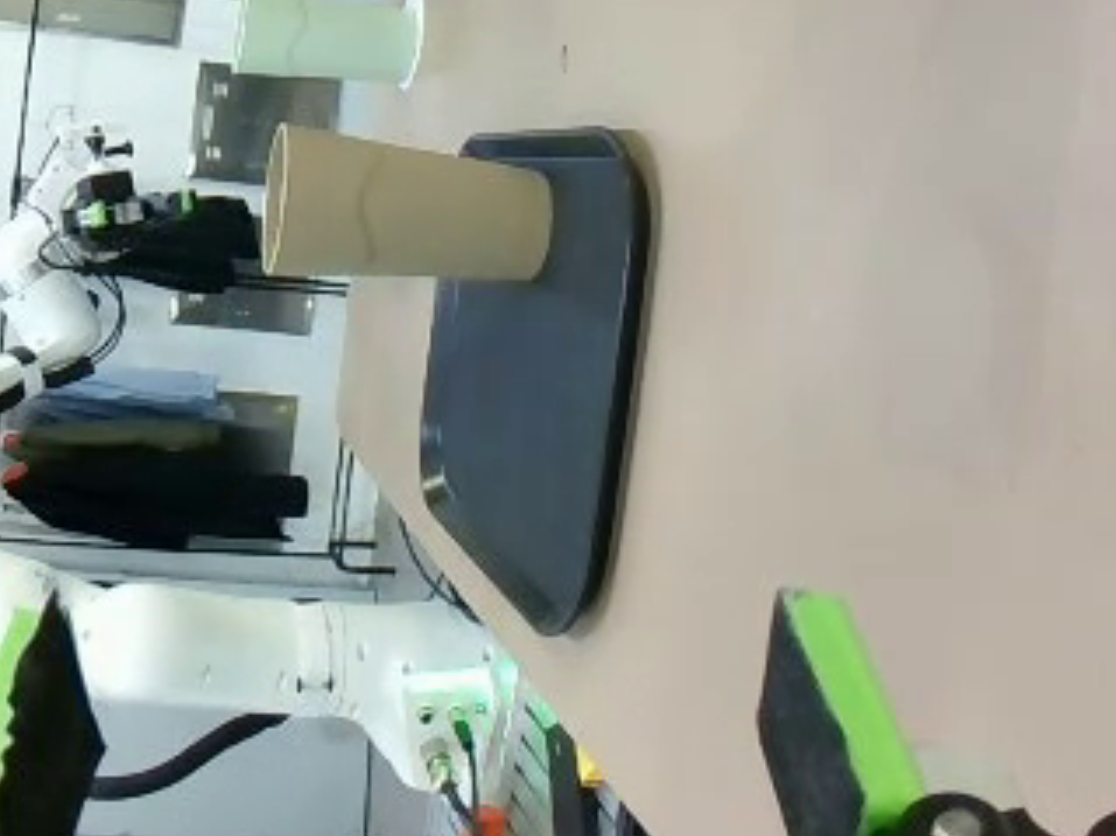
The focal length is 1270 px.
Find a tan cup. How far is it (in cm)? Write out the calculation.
Location: (358, 208)
Edges: (406, 273), (409, 147)
Size in pixels = sqrt((409 - 406)^2 + (273 - 147)^2) = 126 px
Physical size: about 7.0 cm
Depth = focal length * physical size / size in pixels = 1270 * 7.0 / 126 = 70.6 cm
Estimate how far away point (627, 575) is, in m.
0.58
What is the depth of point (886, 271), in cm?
40.3
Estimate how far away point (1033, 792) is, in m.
0.30
